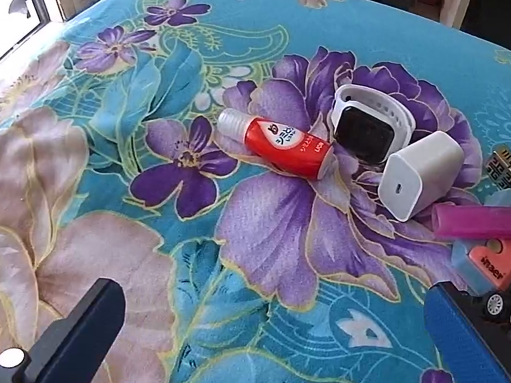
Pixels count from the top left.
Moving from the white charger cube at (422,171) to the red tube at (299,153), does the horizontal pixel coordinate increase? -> No
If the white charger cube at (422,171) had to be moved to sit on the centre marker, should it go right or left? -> Left
